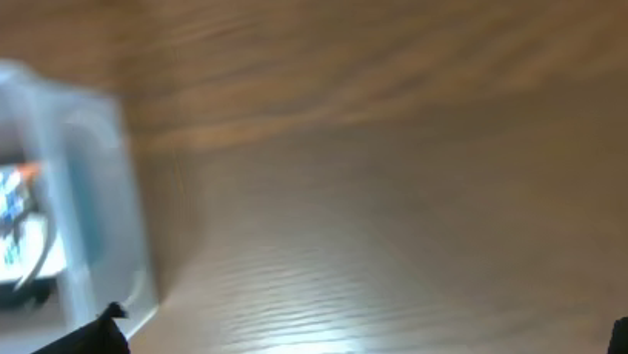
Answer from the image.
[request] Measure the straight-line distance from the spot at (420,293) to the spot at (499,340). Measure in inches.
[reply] 2.5
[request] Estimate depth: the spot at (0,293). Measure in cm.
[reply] 38.4
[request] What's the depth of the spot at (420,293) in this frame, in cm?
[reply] 34.4
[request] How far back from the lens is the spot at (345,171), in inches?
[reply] 13.6
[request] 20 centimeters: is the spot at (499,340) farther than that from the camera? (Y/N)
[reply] Y
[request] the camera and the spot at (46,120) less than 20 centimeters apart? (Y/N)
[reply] N
